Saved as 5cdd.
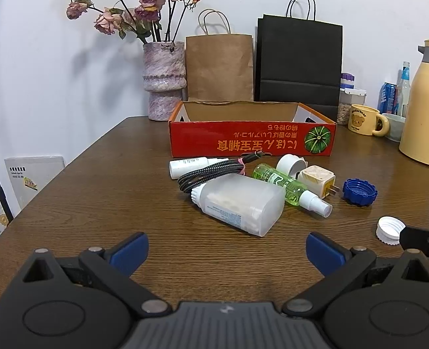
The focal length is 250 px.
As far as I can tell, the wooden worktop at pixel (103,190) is 36.2 cm from the camera.
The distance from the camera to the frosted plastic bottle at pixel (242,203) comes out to 26.4 cm.
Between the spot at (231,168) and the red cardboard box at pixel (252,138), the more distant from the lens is the red cardboard box at pixel (252,138).
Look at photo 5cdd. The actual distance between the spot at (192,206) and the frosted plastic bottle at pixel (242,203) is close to 8.5 cm.
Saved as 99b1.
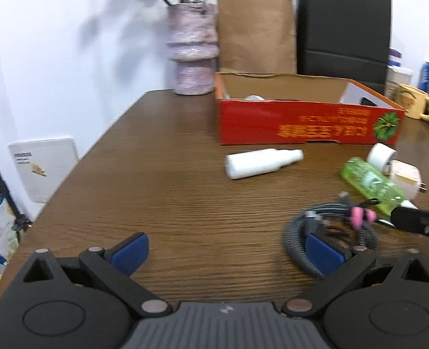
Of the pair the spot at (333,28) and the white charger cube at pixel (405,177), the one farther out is the spot at (333,28).
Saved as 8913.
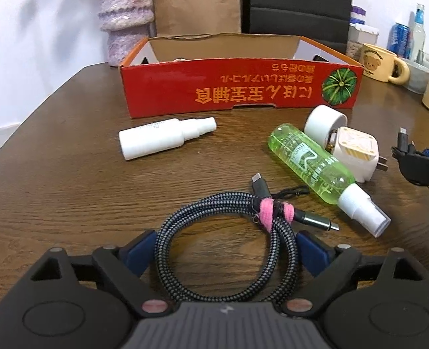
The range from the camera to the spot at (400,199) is 18.5 cm.
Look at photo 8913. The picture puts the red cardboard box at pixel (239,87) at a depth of 29.1 cm.
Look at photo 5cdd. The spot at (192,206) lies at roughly 32.4 cm from the camera.
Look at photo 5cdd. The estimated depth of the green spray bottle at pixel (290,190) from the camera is 31.2 cm.
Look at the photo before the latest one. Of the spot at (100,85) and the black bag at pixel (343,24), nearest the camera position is the black bag at pixel (343,24).
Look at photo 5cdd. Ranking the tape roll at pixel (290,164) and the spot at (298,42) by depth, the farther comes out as the spot at (298,42).
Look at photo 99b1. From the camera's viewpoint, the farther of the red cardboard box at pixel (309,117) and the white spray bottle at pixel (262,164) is the red cardboard box.
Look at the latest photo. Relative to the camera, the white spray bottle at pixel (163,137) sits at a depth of 23.0 cm.
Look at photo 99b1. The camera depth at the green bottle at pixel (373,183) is 23.2 cm.
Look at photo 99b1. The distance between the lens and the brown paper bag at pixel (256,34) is 56.3 cm.
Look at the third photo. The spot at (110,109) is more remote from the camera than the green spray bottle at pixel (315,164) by 15.2 cm.
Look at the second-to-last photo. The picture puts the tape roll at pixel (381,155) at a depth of 26.2 cm.
